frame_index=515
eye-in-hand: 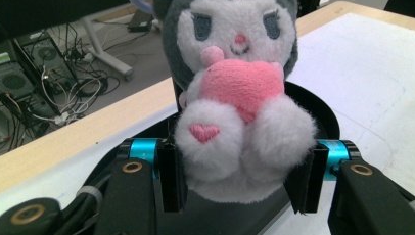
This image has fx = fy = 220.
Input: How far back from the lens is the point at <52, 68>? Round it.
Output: 131 cm
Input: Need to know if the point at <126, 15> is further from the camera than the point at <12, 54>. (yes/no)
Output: yes
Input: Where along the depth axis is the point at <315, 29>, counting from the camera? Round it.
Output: 46 cm
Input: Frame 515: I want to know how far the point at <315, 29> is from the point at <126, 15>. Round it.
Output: 225 cm
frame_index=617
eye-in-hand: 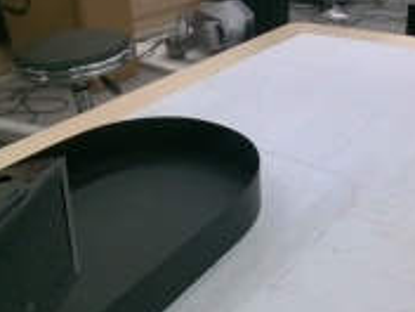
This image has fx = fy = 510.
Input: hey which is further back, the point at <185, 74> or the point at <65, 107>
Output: the point at <65, 107>
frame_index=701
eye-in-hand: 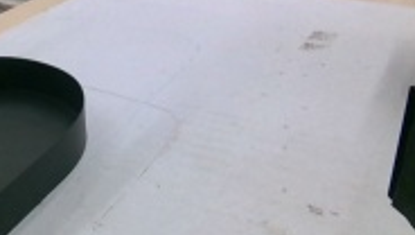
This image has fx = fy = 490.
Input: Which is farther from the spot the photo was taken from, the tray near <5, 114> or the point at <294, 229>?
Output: the tray near <5, 114>
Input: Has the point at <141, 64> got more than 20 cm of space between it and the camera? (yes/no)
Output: yes
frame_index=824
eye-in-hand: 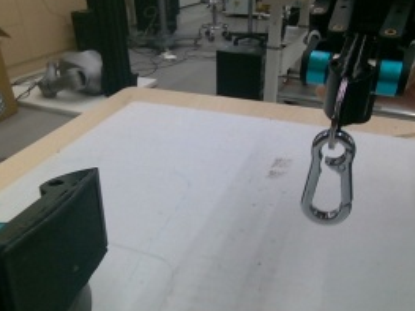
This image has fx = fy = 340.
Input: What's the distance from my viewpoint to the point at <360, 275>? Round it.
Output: 28 cm
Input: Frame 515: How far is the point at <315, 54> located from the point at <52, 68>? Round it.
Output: 144 cm
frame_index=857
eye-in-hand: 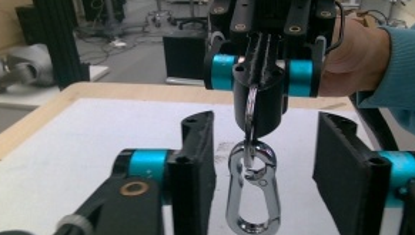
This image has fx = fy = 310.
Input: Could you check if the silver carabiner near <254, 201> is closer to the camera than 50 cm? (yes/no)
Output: yes
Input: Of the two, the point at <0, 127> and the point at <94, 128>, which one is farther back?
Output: the point at <0, 127>
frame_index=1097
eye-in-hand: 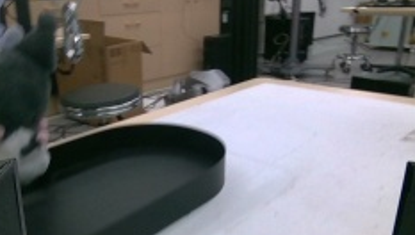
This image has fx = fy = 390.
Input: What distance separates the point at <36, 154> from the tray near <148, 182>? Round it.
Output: 11 cm
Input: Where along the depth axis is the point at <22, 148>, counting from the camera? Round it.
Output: 28 cm
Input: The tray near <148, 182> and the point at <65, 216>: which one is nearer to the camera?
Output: the point at <65, 216>
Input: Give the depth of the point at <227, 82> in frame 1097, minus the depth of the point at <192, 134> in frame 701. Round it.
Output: 227 cm
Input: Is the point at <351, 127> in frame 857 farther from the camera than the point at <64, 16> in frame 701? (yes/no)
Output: no
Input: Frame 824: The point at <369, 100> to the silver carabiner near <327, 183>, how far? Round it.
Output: 28 cm
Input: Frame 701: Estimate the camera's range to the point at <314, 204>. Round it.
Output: 30 cm
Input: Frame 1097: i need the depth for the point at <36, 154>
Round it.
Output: 29 cm
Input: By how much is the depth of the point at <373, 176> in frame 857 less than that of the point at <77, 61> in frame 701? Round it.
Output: 37 cm
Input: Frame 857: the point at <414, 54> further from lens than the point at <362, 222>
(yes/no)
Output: yes
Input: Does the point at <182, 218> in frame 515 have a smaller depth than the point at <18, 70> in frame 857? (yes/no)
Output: yes
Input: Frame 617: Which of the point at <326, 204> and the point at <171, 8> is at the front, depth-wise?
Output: the point at <326, 204>
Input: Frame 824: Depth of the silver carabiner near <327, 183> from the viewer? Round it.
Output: 40 cm
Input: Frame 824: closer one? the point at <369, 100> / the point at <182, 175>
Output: the point at <369, 100>
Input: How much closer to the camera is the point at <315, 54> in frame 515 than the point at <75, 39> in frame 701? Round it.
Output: 8 cm
